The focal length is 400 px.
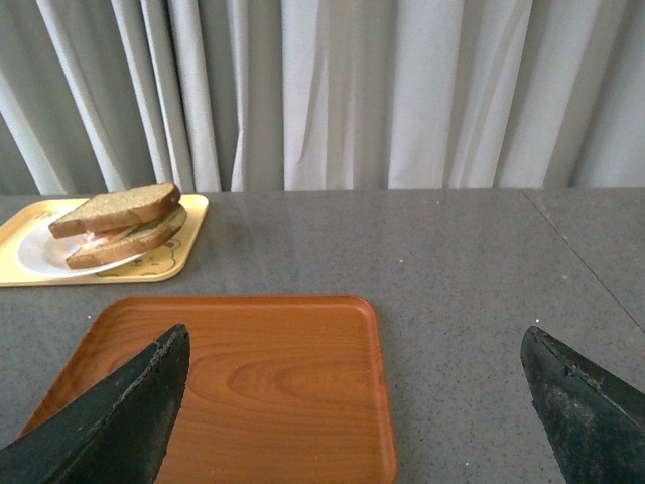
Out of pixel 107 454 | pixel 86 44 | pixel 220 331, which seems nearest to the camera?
pixel 107 454

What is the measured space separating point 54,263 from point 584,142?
850mm

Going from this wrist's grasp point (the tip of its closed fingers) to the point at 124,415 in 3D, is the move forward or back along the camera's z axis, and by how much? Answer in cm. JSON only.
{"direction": "back", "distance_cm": 2.9}

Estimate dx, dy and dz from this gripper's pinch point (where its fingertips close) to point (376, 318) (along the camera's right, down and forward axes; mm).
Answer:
(49, 54, 329)

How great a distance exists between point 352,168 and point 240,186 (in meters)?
0.197

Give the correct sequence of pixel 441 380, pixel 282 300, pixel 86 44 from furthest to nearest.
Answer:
pixel 86 44 > pixel 282 300 > pixel 441 380

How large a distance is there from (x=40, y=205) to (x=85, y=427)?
0.753m

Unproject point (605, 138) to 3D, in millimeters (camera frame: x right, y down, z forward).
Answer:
(473, -181, 666)

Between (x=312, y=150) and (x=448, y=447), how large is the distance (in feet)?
1.559

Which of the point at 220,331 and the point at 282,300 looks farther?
the point at 282,300

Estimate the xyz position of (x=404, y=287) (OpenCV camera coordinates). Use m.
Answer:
(0.099, 0.050, 0.487)

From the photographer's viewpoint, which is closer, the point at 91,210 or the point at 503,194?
the point at 91,210

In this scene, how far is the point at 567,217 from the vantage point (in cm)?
62.4

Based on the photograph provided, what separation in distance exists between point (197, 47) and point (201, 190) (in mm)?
235

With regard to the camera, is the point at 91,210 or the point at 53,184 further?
the point at 53,184

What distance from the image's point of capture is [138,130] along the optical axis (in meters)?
0.679

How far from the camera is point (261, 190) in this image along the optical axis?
2.369 feet

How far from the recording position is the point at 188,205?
661 mm

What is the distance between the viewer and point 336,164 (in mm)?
680

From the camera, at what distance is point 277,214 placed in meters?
0.641

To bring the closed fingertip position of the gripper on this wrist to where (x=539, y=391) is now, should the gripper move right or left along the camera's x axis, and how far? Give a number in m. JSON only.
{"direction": "right", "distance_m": 0.042}

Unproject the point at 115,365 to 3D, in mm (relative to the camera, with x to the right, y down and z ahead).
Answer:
(-206, 118, 396)

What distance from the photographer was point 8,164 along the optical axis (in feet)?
2.339

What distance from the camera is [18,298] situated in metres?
0.489

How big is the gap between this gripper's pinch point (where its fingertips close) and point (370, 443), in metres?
0.265

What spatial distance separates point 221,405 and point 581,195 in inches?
26.37

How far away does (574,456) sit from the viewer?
0.081 meters
